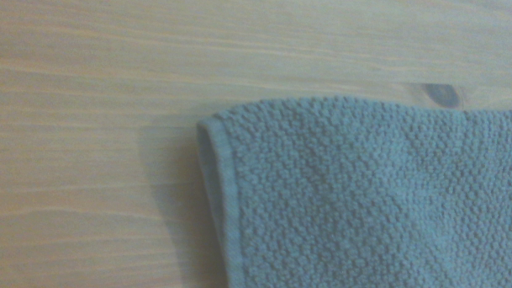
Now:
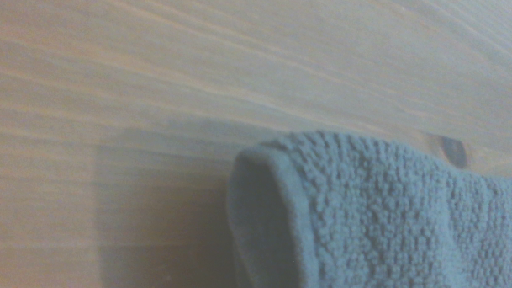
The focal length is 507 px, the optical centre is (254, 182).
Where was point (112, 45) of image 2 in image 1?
[126, 65]
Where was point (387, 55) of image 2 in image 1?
[358, 27]
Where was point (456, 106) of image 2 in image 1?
[442, 56]
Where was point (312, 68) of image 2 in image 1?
[283, 52]
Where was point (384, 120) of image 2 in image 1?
[359, 80]
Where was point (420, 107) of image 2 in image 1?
[399, 63]
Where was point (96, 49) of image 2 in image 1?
[116, 69]
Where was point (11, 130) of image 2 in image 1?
[72, 125]
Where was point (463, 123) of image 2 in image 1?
[453, 69]
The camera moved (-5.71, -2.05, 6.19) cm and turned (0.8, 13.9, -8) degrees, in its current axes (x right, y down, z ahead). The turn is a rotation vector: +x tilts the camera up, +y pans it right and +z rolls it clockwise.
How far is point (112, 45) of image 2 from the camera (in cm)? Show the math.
Same point in image 1: (126, 65)
Lens distortion: small
Corrected for the turn = (126, 65) rotated by (-0.8, -13.9, 8) degrees = (4, 35)
Shift in x = 4 - 112 = -108 px
Pixels from centre = 4 - 254 = -250 px
Depth = (focal length * move right - pixels from centre * move ahead) / shift = (507 * (-5.71) - (-250) * 6.19) / (-108) = (-2894.97 - (-1547.5)) / (-108) = -1347.47 / (-108) = 12.5 cm
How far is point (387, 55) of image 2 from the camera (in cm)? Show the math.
Same point in image 1: (358, 27)
Lens distortion: small
Corrected for the turn = (358, 27) rotated by (-0.8, -13.9, 8) degrees = (253, 45)
Shift in x = 253 - 387 = -134 px
Pixels from centre = 253 - 254 = -1 px
Depth = (focal length * move right - pixels from centre * move ahead) / shift = (507 * (-5.71) - (-1) * 6.19) / (-134) = (-2894.97 - (-6.19)) / (-134) = -2888.78 / (-134) = 21.6 cm
